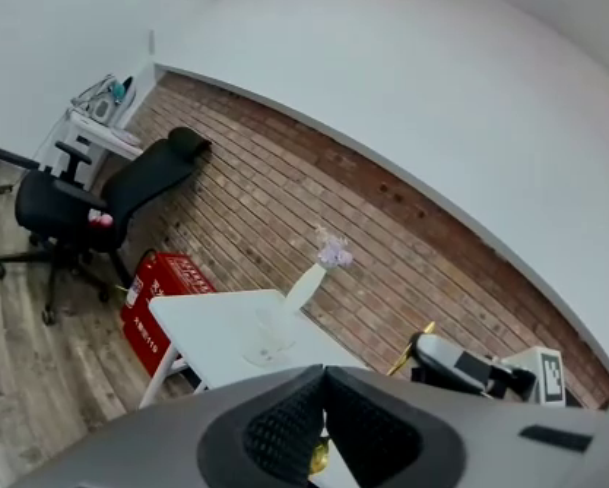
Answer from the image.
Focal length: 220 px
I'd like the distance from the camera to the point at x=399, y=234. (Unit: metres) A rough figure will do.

Maybe 0.87 metres.

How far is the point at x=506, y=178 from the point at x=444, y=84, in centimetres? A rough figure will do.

That's roughly 51 centimetres.

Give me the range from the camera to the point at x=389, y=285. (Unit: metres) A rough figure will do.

The camera is 0.85 metres from the point at x=389, y=285.

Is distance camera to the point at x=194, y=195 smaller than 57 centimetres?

No.

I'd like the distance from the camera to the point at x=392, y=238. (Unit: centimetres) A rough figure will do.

The depth is 88 centimetres.

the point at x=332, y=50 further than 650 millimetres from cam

Yes.

